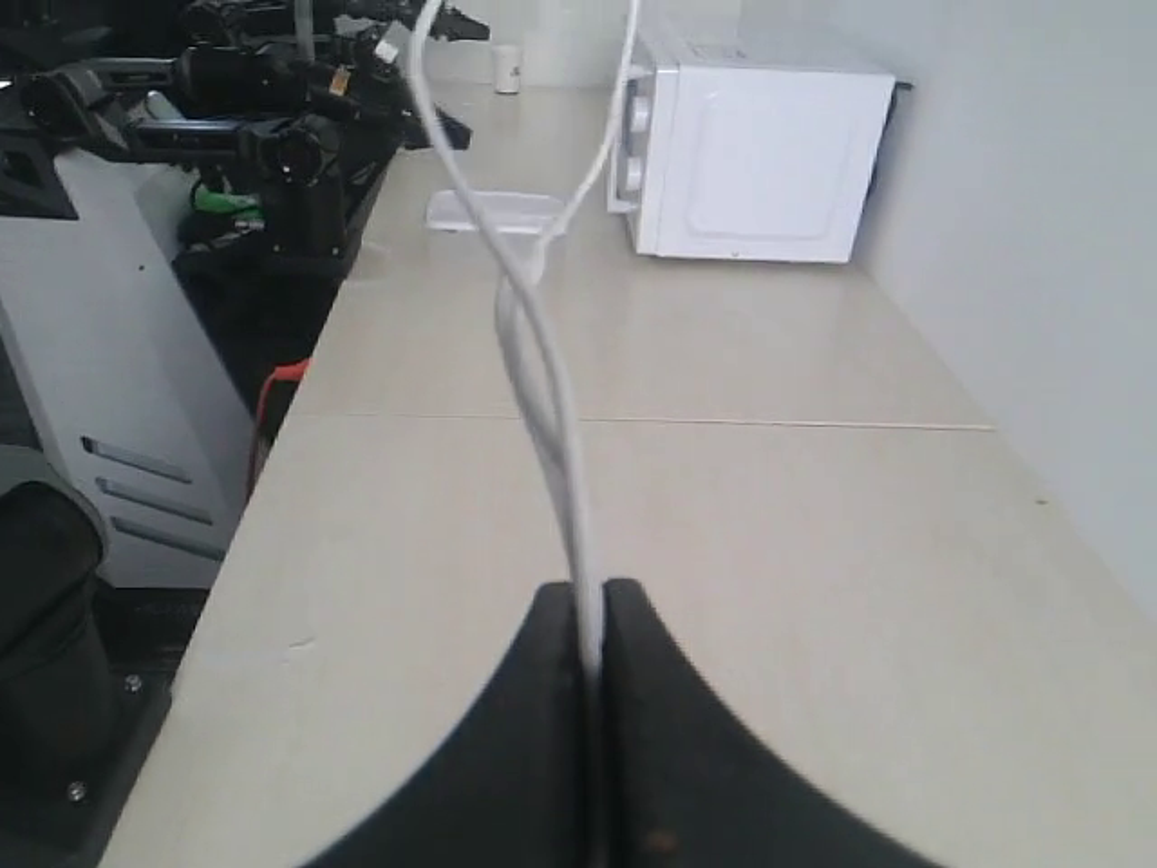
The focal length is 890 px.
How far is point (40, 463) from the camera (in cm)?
47.4
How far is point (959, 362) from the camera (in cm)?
101.2
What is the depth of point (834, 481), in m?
0.831
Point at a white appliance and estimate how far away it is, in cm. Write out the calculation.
Location: (749, 143)
Endpoints: (622, 132), (876, 155)
Apparent span = sqrt((876 - 622)^2 + (155 - 132)^2) = 255 px
Actual span: about 33.9 cm
Depth = focal length * actual span / apparent span = 890 * 33.9 / 255 = 118.3 cm
